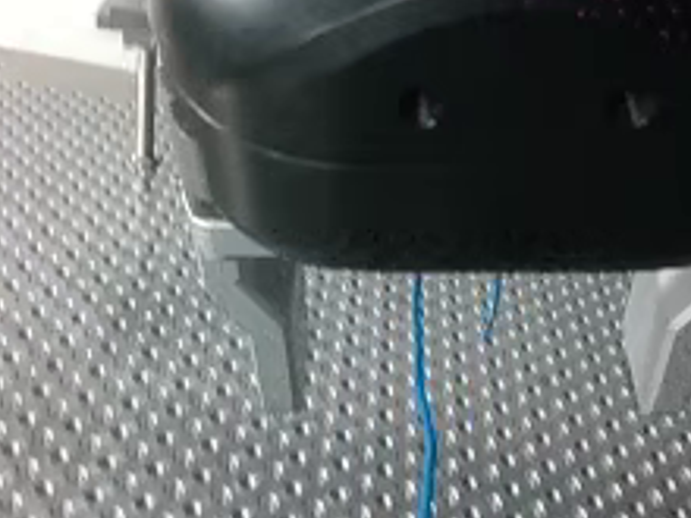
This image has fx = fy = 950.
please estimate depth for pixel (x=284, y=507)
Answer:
404 millimetres.
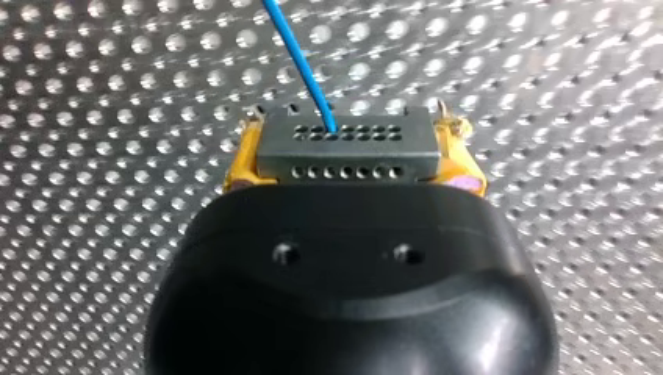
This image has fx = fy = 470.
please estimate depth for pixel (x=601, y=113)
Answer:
253 millimetres.
